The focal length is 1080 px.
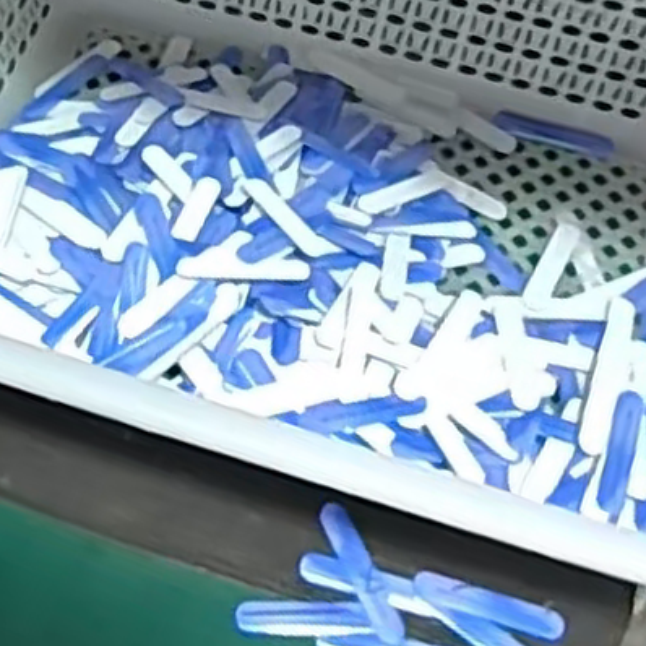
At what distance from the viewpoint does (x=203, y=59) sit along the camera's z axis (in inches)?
19.86

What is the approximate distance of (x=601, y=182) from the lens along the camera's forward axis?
0.500 meters

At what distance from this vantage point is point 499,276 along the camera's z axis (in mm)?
466

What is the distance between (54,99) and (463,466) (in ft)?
0.801

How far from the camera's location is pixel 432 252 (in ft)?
1.512

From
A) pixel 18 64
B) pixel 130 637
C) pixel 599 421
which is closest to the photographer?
pixel 130 637

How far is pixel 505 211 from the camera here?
0.483 m

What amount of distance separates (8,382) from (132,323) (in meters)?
0.058

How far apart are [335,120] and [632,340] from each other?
157 millimetres

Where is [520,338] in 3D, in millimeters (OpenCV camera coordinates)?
(78, 5, 442)

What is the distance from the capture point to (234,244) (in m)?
0.424

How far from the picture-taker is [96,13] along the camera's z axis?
51.1cm

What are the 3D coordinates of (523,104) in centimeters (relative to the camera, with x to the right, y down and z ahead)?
(9.4, -10.3, 50.7)

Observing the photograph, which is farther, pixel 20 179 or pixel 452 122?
pixel 452 122

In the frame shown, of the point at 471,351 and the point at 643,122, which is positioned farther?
the point at 643,122

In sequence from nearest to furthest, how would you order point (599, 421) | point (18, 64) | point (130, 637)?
1. point (130, 637)
2. point (599, 421)
3. point (18, 64)

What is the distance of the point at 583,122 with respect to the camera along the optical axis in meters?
0.506

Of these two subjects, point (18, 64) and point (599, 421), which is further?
point (18, 64)

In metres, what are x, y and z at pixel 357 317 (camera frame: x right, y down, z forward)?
(0.013, -0.003, 0.424)

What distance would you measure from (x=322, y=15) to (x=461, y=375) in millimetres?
191

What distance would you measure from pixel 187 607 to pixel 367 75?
10.11 inches

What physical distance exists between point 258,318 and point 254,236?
3.7 centimetres

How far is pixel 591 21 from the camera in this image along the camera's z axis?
1.591ft
